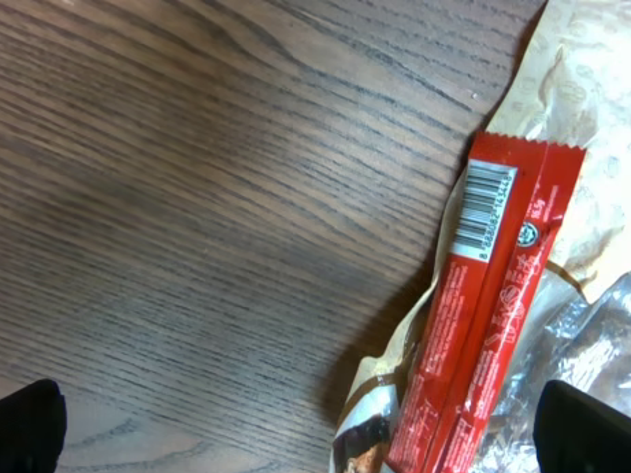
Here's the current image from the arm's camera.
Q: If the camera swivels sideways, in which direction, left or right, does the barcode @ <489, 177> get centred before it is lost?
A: right
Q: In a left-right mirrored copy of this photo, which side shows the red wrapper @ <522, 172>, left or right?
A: left
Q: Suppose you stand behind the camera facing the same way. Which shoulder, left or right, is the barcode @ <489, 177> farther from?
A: left
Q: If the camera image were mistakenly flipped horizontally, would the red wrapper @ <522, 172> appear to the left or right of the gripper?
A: left
